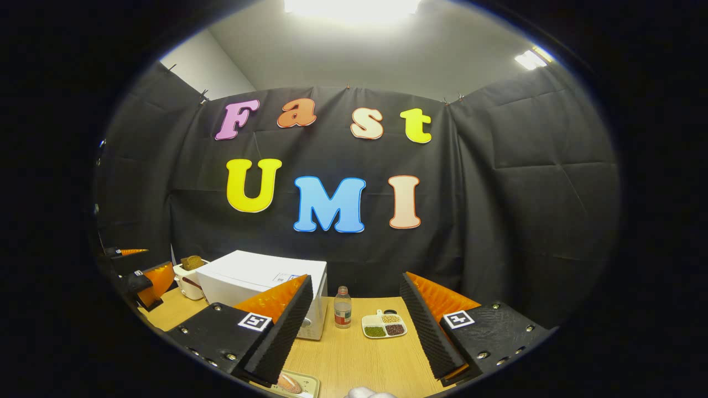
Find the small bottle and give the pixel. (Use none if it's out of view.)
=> (343, 307)
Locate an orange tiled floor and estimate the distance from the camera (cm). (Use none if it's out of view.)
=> none
